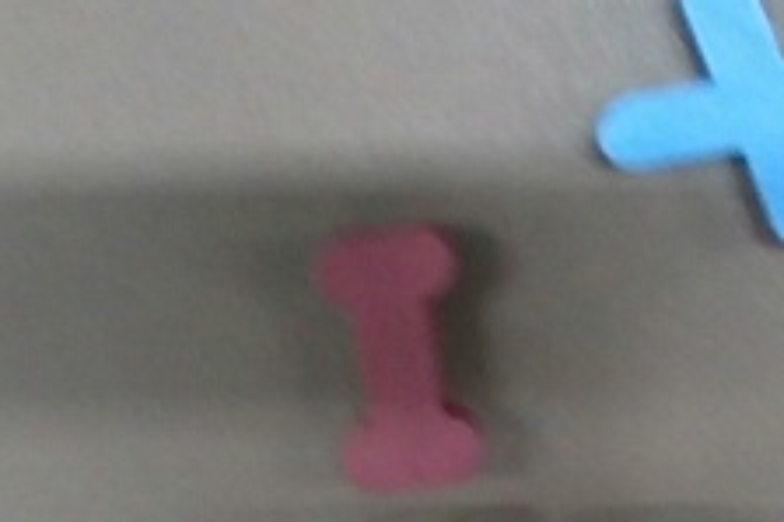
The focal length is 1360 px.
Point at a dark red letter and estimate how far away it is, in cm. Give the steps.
Position in the image: (404, 355)
Opposite edges: (383, 229), (414, 487)
Span in pixels = √((414 - 383)² + (487 - 229)²) = 260 px
Real span ≈ 3.2 cm
Distance from the camera = focal length · real span / span in pixels = 1360 · 3.2 / 260 = 16.7 cm
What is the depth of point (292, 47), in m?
0.167
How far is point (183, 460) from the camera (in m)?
0.172
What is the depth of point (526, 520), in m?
0.173
